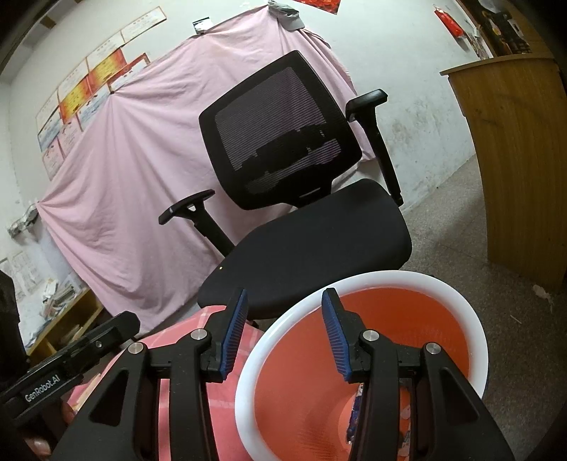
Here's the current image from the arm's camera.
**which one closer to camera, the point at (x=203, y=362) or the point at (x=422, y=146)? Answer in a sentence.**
That would be the point at (x=203, y=362).

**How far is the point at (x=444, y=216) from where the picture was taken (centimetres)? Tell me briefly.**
Around 101.1 cm.

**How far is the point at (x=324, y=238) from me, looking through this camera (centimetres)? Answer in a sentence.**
The point at (x=324, y=238) sits about 41.7 cm away.

